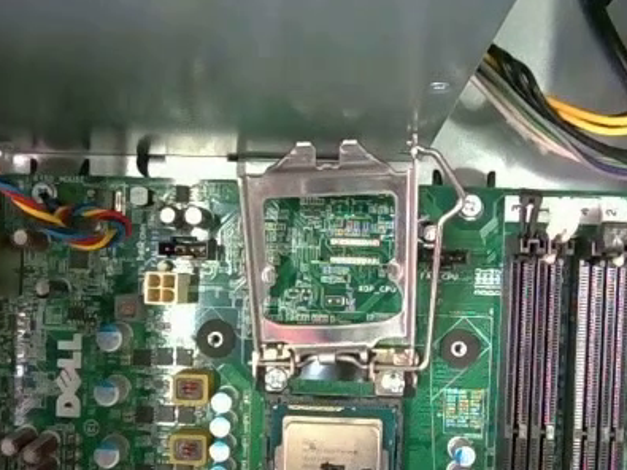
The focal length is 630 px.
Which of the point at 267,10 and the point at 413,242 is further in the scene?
the point at 413,242

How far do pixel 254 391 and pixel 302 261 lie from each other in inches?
1.71

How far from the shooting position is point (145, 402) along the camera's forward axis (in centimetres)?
19.6

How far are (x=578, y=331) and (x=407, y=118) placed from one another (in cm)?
8.6

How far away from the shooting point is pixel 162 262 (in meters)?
0.20

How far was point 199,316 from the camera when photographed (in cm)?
19.7

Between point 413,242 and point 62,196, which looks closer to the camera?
point 413,242

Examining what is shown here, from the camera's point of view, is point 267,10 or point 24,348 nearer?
point 267,10

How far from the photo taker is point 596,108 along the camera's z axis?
0.21 meters

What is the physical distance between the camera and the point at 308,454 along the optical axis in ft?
0.61

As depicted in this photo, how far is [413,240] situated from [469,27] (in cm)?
8.1

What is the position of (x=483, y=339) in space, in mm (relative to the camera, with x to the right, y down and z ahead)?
(53, 32, 192)

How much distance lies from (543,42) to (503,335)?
96mm

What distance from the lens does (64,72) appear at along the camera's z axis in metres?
0.13

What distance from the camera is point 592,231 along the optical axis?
17.8 centimetres

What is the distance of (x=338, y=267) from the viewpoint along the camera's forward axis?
0.20 m

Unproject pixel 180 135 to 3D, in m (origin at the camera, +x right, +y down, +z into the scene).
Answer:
(-0.037, -0.027, 0.180)
